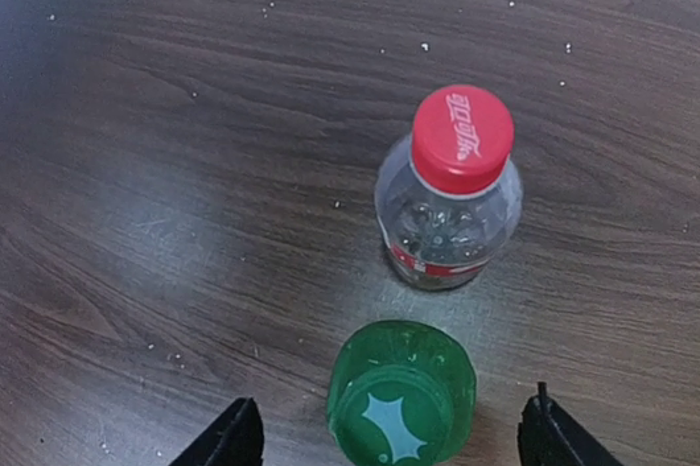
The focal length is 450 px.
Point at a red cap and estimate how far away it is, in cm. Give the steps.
Pixel: (464, 124)
Opposite edges: (462, 85), (462, 194)
Size in the image = 194 - 85 = 109 px
Physical size ~ 3.3 cm
Depth = focal length * physical size / size in the image = 450 * 3.3 / 109 = 13.6 cm
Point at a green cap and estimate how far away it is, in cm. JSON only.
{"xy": [391, 424], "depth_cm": 9.8}
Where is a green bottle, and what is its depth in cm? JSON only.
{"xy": [402, 379], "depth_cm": 10.4}
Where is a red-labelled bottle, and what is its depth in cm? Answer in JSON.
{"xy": [449, 184], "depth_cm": 13.1}
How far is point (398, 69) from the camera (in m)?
0.320
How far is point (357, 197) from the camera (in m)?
0.290
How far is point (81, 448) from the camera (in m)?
0.238
